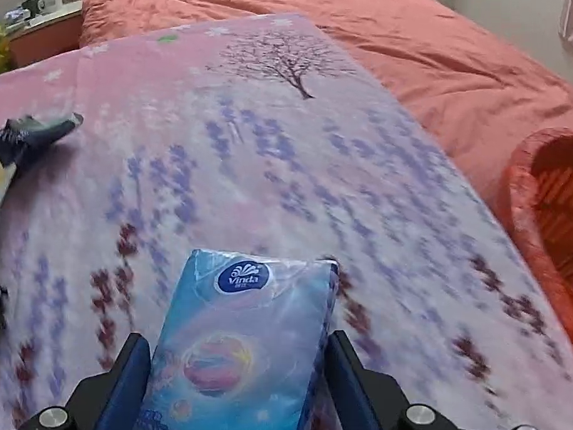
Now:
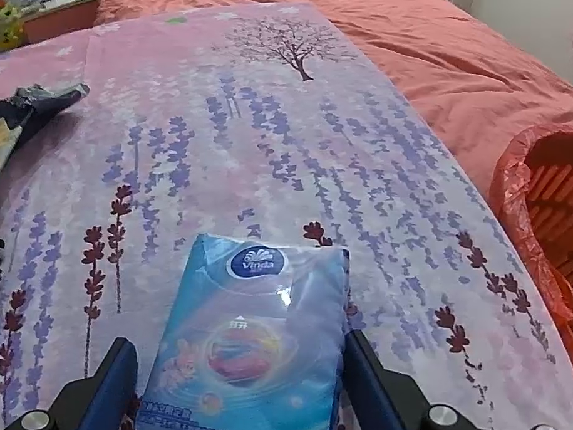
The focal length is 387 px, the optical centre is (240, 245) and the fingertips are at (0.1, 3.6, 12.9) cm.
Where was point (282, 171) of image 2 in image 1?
[292, 201]
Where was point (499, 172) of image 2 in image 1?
[505, 185]
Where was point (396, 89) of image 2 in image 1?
[398, 103]
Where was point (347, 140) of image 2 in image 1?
[355, 164]
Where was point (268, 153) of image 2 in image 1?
[276, 182]
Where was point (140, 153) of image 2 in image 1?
[142, 187]
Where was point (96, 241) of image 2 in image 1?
[104, 286]
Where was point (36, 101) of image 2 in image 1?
[28, 136]
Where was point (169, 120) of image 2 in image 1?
[169, 149]
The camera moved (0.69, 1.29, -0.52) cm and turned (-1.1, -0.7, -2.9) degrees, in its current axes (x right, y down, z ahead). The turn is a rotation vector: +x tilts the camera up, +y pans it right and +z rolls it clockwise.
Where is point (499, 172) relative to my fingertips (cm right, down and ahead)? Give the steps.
Match in image 1: (505, 185)
Lens distortion: too large to triangulate
Depth: about 19.6 cm
Right of the camera: about 15.9 cm
Down from the camera: about -4.5 cm
From the fingertips = (right, down, depth) - fingertips = (15.9, -4.5, 19.6) - (0.1, 3.6, 12.9) = (15.8, -8.1, 6.7) cm
Is that point where the fingertips would close? no
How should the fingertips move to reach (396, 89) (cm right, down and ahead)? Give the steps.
Match in image 1: (398, 103)
Lens distortion: large, but it mostly cancels out here
With the camera's turn undone = (398, 103) rotated by (1.1, 0.7, 2.9) degrees = (412, 102)
Shift in x = 412 - 396 = 16 px
Pixels from centre = 412 - 240 = 172 px
Depth = (focal length * move right - pixels from centre * move ahead) / shift = (387 * 0.69 - 172 * (-0.52)) / 16 = (267.03 - (-89.44)) / 16 = 356.47 / 16 = 22.3 cm
Right of the camera: about 10.1 cm
Down from the camera: about -10.1 cm
From the fingertips = (right, down, depth) - fingertips = (10.1, -10.1, 22.3) - (0.1, 3.6, 12.9) = (10.0, -13.7, 9.4) cm
Is that point where the fingertips would close? no
